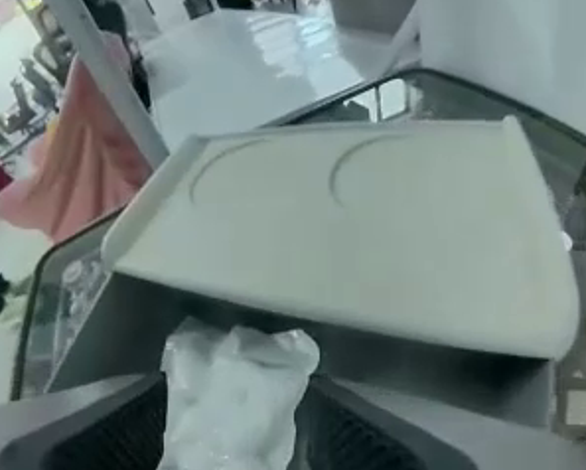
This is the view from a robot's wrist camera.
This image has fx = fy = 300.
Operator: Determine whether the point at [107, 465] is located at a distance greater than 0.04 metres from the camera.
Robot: yes
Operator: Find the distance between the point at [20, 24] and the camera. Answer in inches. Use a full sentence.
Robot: The distance from the camera to the point at [20, 24] is 95.3 inches.
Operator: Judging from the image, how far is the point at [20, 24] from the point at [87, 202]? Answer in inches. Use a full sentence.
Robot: Going straight from the point at [20, 24] to the point at [87, 202] covers 165.8 inches.
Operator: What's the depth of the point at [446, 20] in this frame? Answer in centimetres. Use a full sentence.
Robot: The distance between the lens and the point at [446, 20] is 33.1 centimetres.
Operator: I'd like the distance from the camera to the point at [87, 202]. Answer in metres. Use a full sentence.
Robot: The z-distance from the camera to the point at [87, 202] is 0.868 metres.
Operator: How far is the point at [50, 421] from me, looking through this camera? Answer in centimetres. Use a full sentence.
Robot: The point at [50, 421] lies at roughly 5.2 centimetres from the camera.
